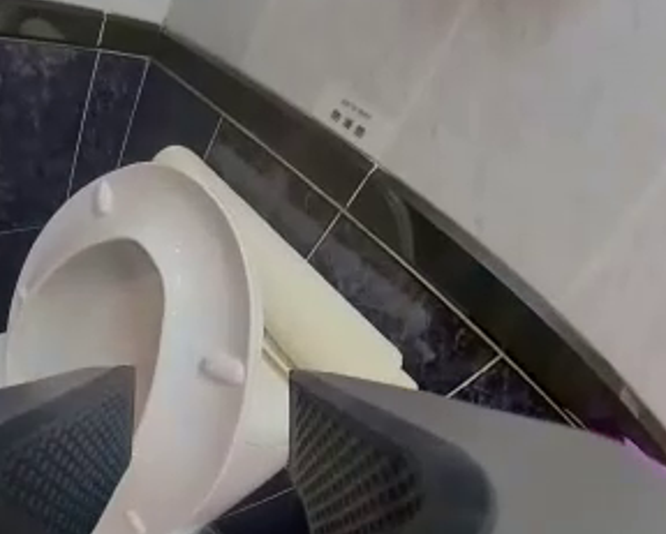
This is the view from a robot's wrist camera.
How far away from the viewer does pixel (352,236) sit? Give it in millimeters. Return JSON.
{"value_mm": 423}
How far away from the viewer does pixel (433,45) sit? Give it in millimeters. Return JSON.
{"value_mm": 320}
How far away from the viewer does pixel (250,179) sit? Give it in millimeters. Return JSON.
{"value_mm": 469}
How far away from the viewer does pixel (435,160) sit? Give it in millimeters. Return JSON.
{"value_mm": 357}
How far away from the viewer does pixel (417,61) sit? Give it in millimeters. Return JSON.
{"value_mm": 333}
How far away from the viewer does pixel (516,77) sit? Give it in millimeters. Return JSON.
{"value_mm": 300}
